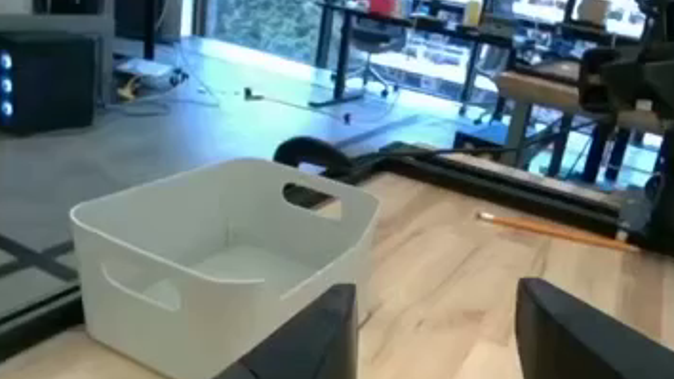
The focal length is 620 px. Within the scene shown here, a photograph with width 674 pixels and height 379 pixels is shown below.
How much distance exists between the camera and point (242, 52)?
17.231 feet

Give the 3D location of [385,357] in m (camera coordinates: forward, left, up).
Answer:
(0.423, -0.034, -0.116)

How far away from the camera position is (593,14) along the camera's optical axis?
3355mm

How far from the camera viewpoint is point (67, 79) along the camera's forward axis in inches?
130.44

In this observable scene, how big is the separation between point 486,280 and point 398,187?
0.235 metres

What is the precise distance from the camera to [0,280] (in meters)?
1.961

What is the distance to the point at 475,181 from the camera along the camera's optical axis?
782 mm

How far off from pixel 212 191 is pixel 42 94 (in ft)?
10.209

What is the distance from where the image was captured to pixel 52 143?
3.186m

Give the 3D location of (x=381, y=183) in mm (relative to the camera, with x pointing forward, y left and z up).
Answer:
(773, -57, 7)

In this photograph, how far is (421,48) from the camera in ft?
15.441

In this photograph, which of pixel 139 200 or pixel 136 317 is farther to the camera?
pixel 139 200

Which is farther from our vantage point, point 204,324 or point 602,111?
point 602,111

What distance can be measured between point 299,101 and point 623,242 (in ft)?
13.705

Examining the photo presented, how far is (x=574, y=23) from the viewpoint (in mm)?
3374

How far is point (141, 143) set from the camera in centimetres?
338.3

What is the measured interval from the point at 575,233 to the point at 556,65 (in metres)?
1.849

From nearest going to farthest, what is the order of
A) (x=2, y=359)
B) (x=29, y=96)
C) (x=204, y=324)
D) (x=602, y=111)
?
(x=204, y=324), (x=2, y=359), (x=602, y=111), (x=29, y=96)

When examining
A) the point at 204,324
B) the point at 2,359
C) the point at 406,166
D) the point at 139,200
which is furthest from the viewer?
the point at 406,166

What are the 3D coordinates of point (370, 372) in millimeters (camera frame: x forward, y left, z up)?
(404, -22, -121)

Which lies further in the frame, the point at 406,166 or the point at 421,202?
the point at 406,166

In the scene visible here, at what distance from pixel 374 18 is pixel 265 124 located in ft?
4.077

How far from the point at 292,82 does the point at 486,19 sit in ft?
5.559
